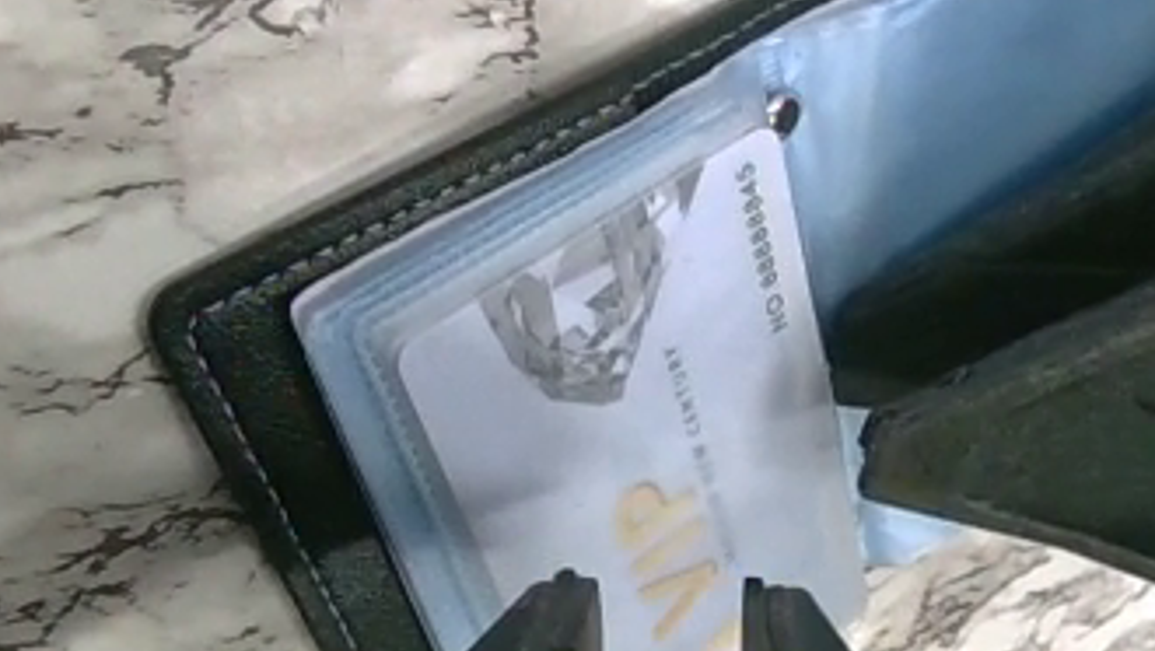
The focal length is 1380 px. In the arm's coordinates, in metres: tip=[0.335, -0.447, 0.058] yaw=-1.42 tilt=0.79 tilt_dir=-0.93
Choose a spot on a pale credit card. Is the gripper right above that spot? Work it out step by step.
Pale credit card: pixel (624, 407)
Where the gripper would land: (532, 514)
Offset right in the image ≈ 0.014 m
Offset up in the image ≈ 0.010 m
Image right, in the arm's axes = (cos(yaw), sin(yaw)) = (cos(-1.42), sin(-1.42)) = (0.150, -0.989)
Image up, in the arm's axes = (-sin(yaw), cos(yaw)) = (0.989, 0.150)
Move = offset right · image right + offset up · image up = 0.014 · (0.150, -0.989) + 0.010 · (0.989, 0.150) = (0.012, -0.012) m
New position = tip + move = (0.335, -0.447) + (0.012, -0.012) = (0.347, -0.459) m
Distance to move = √(0.012² + (-0.012)²) = 0.017 m
Lined up (within 0.02 m)? 0.017 < 0.02, so yes
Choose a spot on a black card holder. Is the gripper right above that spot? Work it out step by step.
Black card holder: pixel (218, 327)
Where the gripper would land: (532, 514)
Offset right in the image ≈ -0.030 m
Offset up in the image ≈ 0.032 m
Image right, in the arm's axes = (cos(yaw), sin(yaw)) = (cos(-1.42), sin(-1.42)) = (0.150, -0.989)
Image up, in the arm's axes = (-sin(yaw), cos(yaw)) = (0.989, 0.150)
Move = offset right · image right + offset up · image up = -0.030 · (0.150, -0.989) + 0.032 · (0.989, 0.150) = (0.027, 0.034) m
New position = tip + move = (0.335, -0.447) + (0.027, 0.034) = (0.362, -0.413) m
Distance to move = √(0.027² + 0.034²) = 0.043 m
Lined up (within 0.02 m)? 0.043 ≥ 0.02, so no
